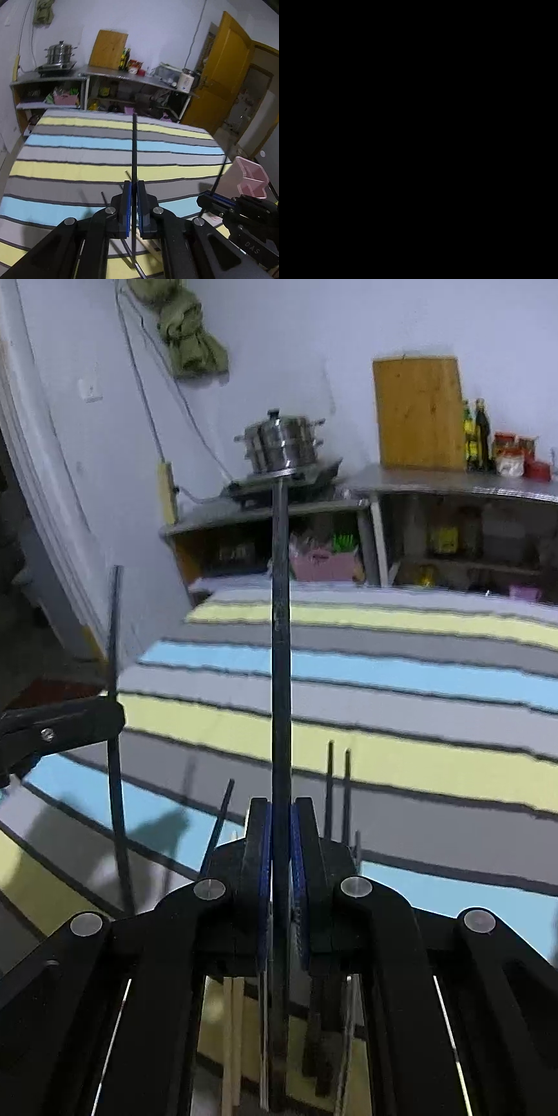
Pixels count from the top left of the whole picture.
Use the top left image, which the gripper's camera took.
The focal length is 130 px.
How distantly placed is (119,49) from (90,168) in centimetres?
132.9

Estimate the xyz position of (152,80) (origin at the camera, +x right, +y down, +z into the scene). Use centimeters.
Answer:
(12.5, -57.1, 119.3)

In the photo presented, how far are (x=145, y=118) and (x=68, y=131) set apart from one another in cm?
31.1

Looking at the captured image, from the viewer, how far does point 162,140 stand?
0.451m

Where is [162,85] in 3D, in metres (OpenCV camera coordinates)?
(0.221, -0.514, 1.161)

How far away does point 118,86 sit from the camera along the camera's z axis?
4.425ft

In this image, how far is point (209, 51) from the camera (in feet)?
3.593

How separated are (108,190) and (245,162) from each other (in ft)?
1.135

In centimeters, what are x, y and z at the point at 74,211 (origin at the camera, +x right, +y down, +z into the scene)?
(-12.1, 13.1, 19.6)

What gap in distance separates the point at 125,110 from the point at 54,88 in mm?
782

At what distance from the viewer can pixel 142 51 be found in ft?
4.138

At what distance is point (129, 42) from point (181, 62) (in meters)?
0.705

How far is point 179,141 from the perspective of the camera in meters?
0.477

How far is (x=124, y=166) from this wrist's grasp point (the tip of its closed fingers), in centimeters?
19.2

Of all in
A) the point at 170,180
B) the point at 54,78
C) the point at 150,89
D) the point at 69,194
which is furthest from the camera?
the point at 150,89

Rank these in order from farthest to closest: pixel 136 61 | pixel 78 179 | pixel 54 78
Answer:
pixel 136 61 → pixel 54 78 → pixel 78 179

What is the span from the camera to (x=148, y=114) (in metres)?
1.338

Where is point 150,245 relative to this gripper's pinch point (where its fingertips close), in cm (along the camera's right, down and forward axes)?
(2.8, 14.6, 5.5)

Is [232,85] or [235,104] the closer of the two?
[232,85]

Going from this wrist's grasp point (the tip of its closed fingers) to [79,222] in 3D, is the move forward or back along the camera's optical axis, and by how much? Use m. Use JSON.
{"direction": "back", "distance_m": 0.064}

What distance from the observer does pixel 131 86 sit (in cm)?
139.0

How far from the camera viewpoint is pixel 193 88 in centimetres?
120.5

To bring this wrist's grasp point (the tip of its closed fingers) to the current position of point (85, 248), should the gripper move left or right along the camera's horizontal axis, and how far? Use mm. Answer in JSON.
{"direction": "left", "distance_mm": 20}

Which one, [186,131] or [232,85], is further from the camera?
[232,85]

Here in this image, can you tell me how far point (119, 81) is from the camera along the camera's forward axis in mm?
1320

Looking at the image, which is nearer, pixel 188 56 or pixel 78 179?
pixel 78 179

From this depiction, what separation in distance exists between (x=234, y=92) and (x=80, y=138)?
2041mm
